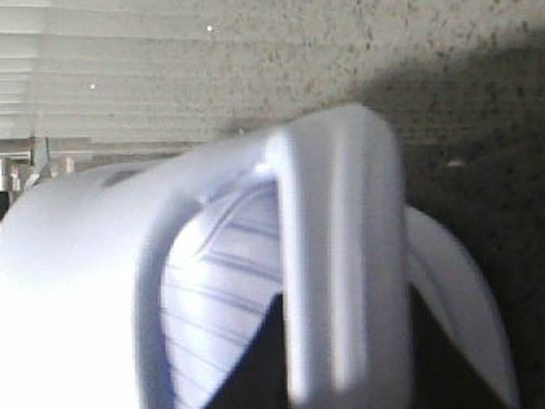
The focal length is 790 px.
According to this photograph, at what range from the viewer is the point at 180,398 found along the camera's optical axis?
133 millimetres

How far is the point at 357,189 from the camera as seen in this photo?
90 mm

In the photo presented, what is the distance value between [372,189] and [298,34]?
0.565 feet

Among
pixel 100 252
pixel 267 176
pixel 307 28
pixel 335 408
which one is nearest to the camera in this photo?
pixel 335 408

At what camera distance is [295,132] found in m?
0.099

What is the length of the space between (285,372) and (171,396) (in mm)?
48

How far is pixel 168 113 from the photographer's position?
42.7 centimetres

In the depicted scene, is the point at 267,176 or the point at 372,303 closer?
the point at 372,303

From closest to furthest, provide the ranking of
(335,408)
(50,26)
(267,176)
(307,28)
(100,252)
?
(335,408)
(267,176)
(100,252)
(307,28)
(50,26)

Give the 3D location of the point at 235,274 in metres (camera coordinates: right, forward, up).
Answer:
(-0.006, 0.129, -0.011)

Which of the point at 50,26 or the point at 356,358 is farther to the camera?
the point at 50,26

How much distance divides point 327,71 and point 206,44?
0.433 ft

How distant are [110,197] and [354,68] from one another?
0.308ft

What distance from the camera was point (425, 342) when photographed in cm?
9.5

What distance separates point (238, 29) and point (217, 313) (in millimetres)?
202

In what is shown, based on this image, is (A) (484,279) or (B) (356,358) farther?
(A) (484,279)

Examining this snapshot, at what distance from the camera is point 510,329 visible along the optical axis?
156 millimetres

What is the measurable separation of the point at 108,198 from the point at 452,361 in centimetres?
7.9

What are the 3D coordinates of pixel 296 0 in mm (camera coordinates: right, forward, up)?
(8, 254, 66)

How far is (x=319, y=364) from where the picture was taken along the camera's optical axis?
0.283 feet

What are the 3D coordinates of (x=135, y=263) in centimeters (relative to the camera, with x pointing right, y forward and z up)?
(-2.2, 13.4, -1.0)

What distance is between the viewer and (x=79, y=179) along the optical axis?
185 mm

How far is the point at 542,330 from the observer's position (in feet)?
0.484
